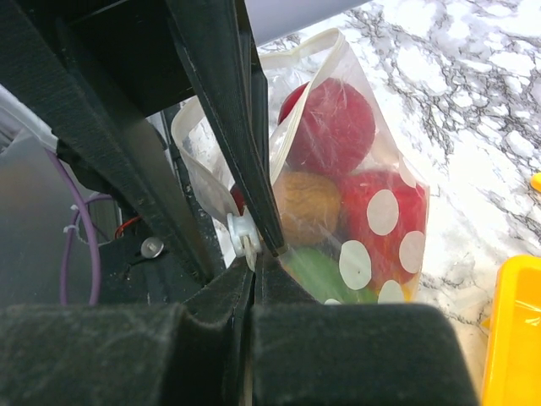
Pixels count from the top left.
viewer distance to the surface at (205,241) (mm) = 406
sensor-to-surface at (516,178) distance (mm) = 358
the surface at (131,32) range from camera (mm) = 106
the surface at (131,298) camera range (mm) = 380
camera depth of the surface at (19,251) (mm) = 451
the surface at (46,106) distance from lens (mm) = 84
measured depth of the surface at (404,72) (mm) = 481
